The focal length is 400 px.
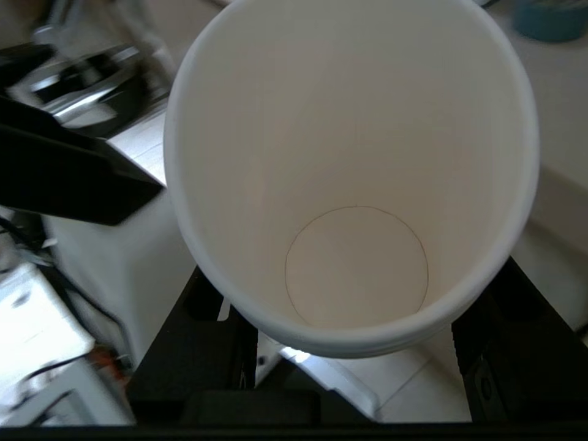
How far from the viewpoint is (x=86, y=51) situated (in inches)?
89.34

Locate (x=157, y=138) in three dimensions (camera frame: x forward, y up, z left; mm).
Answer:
(2219, 449, 740)

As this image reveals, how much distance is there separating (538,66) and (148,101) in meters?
2.26

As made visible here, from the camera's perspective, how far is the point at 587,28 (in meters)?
0.56

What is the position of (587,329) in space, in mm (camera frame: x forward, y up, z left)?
(639, -183, -489)

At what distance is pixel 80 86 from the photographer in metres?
2.31

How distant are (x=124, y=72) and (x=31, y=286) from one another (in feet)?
4.13

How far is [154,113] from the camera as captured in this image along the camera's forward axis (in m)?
2.37

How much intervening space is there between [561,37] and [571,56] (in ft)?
0.11

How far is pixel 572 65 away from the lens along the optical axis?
55.8cm

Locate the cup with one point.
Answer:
(351,171)

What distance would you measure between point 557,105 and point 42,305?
1.83 metres

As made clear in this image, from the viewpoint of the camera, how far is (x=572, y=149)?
46.0cm

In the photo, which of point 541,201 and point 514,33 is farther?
point 514,33

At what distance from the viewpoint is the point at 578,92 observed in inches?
20.43

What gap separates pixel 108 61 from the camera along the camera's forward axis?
232.5cm

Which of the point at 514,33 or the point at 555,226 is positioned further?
the point at 514,33
